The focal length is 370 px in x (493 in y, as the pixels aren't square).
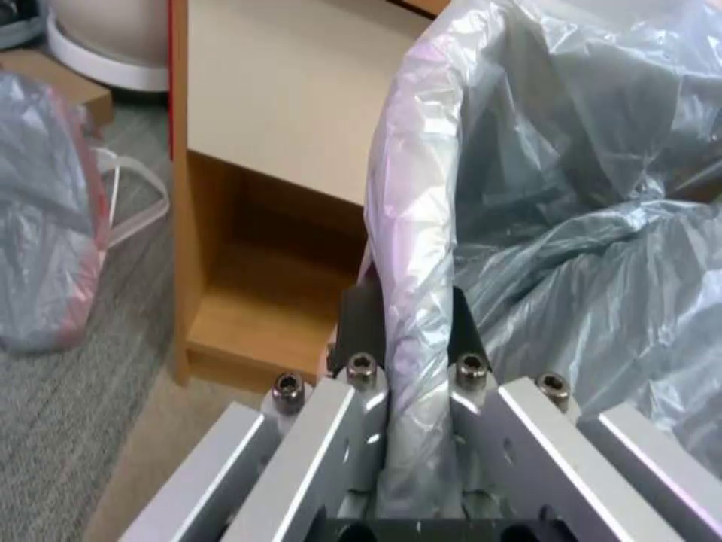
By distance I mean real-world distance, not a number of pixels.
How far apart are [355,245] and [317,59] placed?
0.420 meters

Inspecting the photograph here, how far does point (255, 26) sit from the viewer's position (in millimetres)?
312

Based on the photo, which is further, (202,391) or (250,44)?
(202,391)

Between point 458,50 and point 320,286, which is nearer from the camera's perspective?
point 458,50

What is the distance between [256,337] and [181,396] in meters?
0.119

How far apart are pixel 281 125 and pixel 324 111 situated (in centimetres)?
4.3

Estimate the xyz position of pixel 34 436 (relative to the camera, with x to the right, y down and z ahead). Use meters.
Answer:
(-0.381, 0.144, 0.427)

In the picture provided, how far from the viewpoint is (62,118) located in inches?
22.68

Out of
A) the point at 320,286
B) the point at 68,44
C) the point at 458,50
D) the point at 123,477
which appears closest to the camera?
the point at 458,50

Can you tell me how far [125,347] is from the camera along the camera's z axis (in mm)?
529

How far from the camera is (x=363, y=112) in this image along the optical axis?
0.345m

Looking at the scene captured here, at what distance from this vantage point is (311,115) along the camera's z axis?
34.7cm

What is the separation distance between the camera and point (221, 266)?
586mm

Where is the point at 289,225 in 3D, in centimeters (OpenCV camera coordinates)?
(-13.7, -6.8, 70.6)

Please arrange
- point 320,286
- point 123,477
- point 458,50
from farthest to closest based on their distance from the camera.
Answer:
point 320,286 → point 123,477 → point 458,50

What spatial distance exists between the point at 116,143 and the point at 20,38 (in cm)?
39.2

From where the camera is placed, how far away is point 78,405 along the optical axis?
0.463 metres

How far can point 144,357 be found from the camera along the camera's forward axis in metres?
0.528

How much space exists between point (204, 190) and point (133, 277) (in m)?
0.265

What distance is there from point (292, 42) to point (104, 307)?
454 millimetres

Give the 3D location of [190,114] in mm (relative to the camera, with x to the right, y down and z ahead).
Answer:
(-162, -114, 349)

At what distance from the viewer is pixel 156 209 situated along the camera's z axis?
0.725 m
